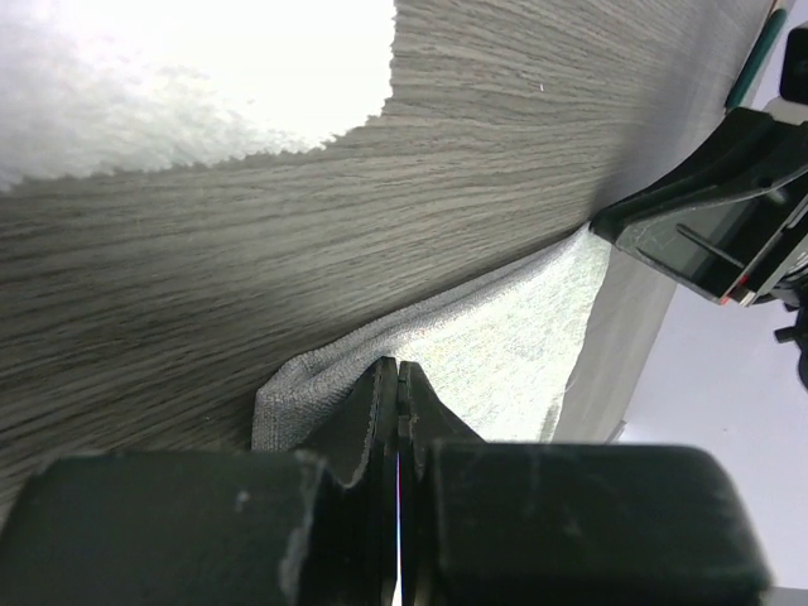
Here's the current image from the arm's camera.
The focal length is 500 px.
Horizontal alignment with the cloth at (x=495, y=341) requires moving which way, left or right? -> right
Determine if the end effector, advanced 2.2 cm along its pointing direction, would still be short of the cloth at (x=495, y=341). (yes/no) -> yes
